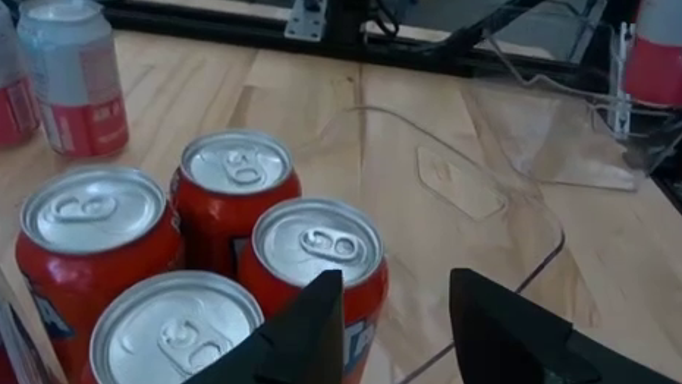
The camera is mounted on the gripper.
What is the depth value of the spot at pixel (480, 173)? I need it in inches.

19.3 in

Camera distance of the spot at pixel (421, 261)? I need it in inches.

14.9 in

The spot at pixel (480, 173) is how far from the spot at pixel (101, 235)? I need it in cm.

38.9 cm

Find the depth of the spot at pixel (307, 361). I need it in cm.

6.4 cm

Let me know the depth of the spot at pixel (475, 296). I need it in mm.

86 mm

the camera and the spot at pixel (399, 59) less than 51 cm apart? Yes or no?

no

